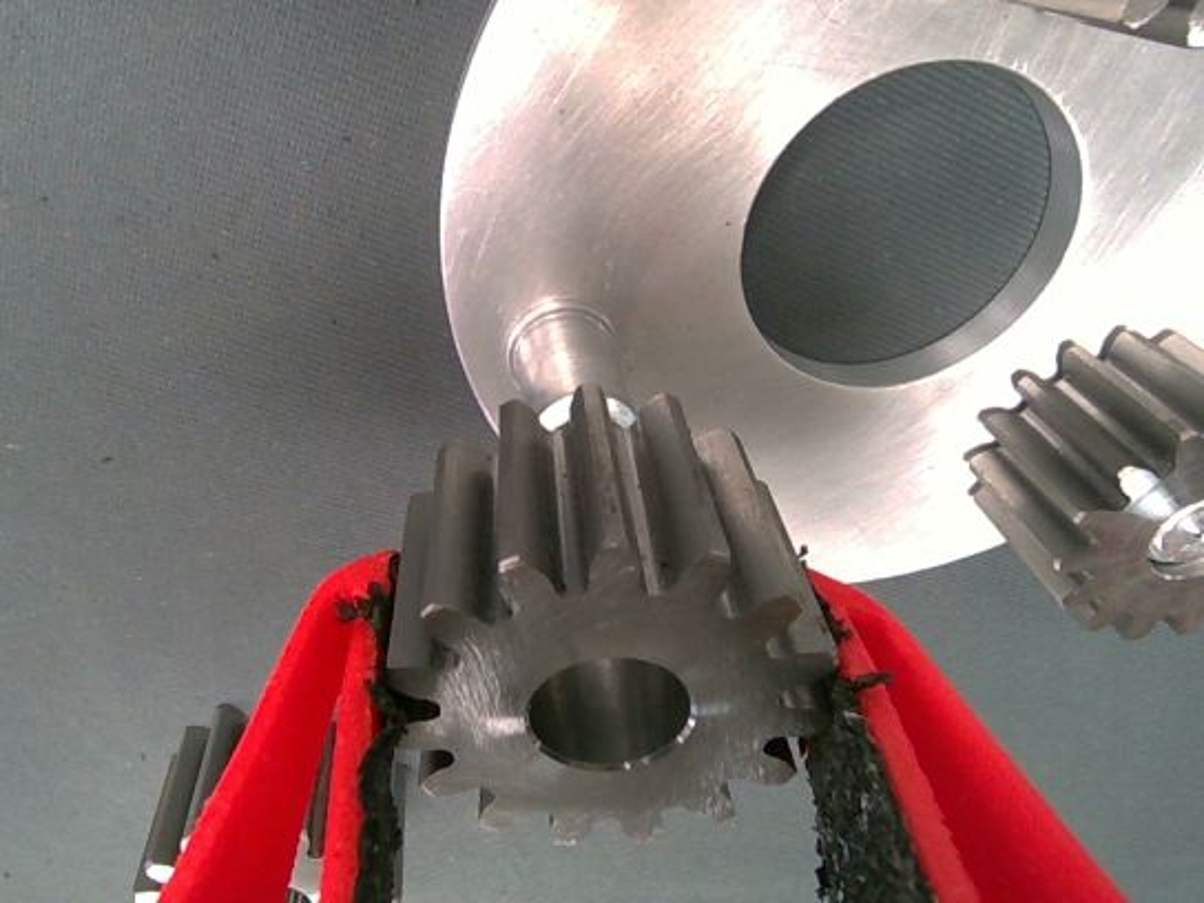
Hey, how wide's the small dull steel spur gear located at (611, 631) in cm?
Answer: approx. 3.7 cm
distance camera the small dull steel spur gear located at (611, 631)
Measure in cm.
Answer: approx. 7.3 cm
